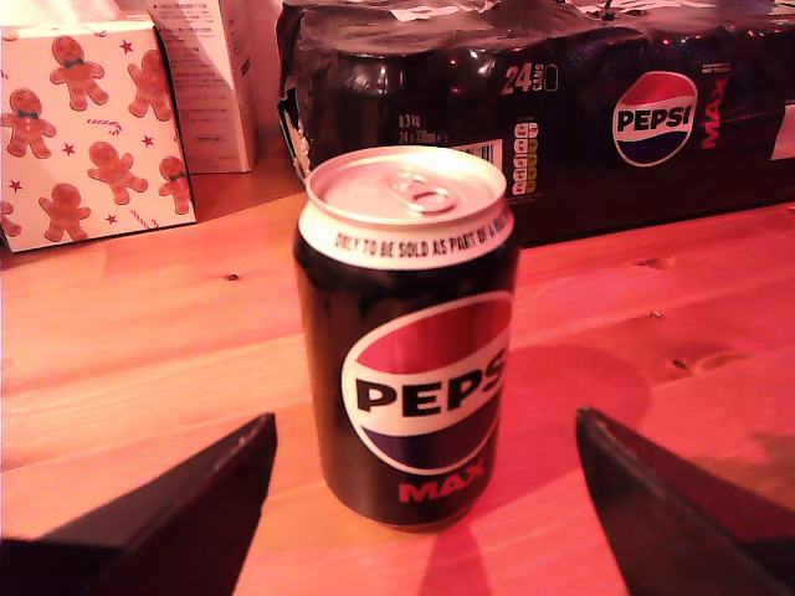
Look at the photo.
Prompt: What length does the can at (406, 248) have? Reply in plain English.
Response: 12.1 centimeters or so.

Prompt: Distance of the gingerbread-print box from the lens? Reply in plain English.
Response: I'd say 34.5 centimeters.

Prompt: Judging by the image, how wide do you think the can at (406, 248) is? Reply in plain English.
Response: The can at (406, 248): about 5.9 centimeters.

Prompt: What's the range from the camera to the silver lid? Reply in plain English.
Response: Close to 15.2 centimeters.

